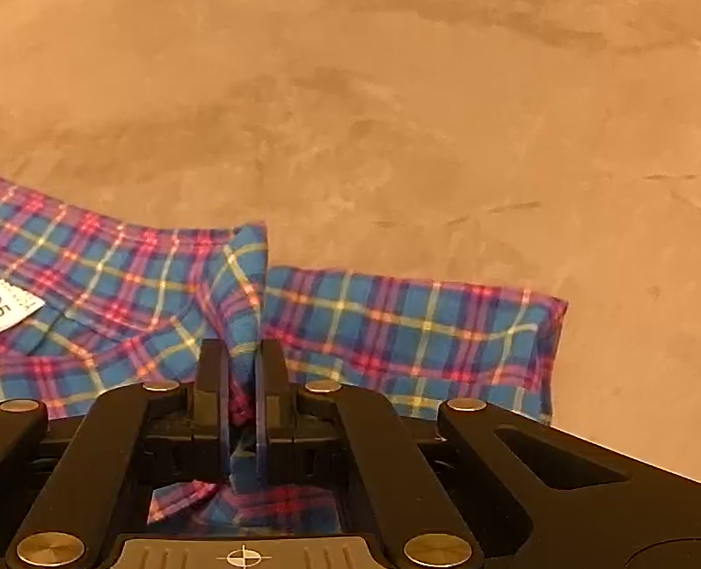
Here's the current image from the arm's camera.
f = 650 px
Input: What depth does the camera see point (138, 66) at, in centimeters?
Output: 33.8 cm from the camera.
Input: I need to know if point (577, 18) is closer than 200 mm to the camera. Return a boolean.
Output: false
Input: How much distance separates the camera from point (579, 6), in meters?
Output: Looks like 0.341 m.
